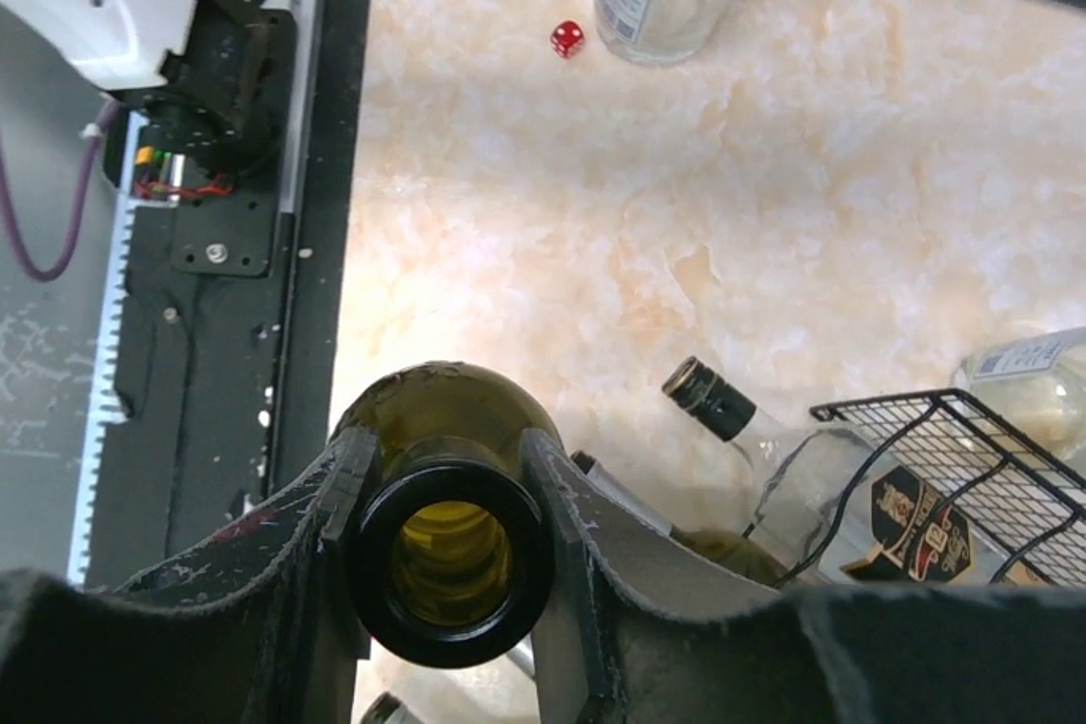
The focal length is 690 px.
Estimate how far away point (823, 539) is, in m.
0.375
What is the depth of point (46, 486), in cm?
46.9
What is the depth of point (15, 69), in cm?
51.1
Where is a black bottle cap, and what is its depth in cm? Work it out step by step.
Location: (697, 389)
Edges: (675, 372), (743, 426)
Span in the image = sqrt((743 - 675)^2 + (426 - 372)^2) = 87 px
True span ≈ 5.0 cm
Depth = focal length * true span / span in the image = 690 * 5.0 / 87 = 39.7 cm
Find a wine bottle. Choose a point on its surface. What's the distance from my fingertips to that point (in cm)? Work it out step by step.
Where the fingertips would meet: pixel (449, 442), depth ≈ 14.9 cm
Wine bottle: pixel (483, 556), depth ≈ 8.0 cm
Ahead = object depth - fingertip depth = 8.0 - 14.9 = -6.9 cm
Right of the fingertips ≈ 0.6 cm
Down from the fingertips ≈ 0.4 cm
Total distance = sqrt(ahead^2 + right^2 + down^2) = sqrt((-6.9)^2 + 0.6^2 + 0.4^2) = 6.9 cm
